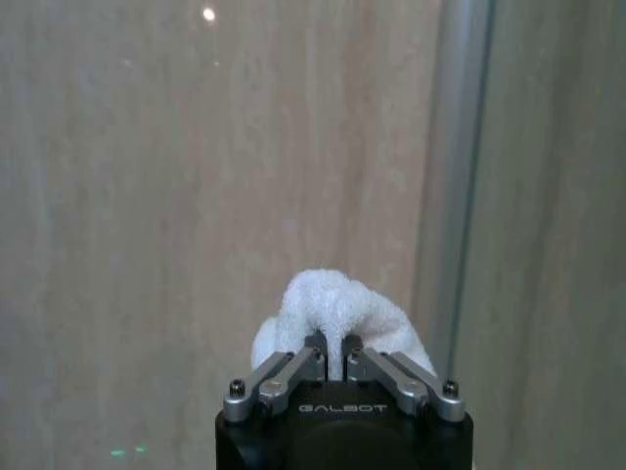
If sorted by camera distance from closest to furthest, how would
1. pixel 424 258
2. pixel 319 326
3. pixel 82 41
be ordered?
pixel 319 326, pixel 82 41, pixel 424 258

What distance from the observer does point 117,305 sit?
1.025 ft

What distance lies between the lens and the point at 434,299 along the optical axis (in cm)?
35.9

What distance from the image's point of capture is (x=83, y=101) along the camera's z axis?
0.939 feet

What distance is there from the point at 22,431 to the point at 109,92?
0.27m

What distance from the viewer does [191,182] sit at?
1.020 feet

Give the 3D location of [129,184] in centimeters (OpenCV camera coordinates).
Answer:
(-18.0, -4.0, 30.1)

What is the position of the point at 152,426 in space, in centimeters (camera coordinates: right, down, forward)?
(-17.5, 14.9, 33.4)

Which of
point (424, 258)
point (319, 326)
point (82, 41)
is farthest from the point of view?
point (424, 258)

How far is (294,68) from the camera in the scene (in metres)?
0.31

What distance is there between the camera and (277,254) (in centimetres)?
33.5

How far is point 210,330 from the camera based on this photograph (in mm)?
332

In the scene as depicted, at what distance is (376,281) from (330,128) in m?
0.14

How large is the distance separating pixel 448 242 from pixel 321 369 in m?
0.23

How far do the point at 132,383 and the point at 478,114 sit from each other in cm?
41.9

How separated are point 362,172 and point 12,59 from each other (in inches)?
12.87

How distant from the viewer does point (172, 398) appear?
0.33m

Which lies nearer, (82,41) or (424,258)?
(82,41)

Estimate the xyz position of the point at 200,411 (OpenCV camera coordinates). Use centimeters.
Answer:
(-12.7, 14.0, 34.1)

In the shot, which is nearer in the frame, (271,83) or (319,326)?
(319,326)

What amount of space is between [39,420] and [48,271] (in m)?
0.12

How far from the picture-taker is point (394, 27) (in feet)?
1.06
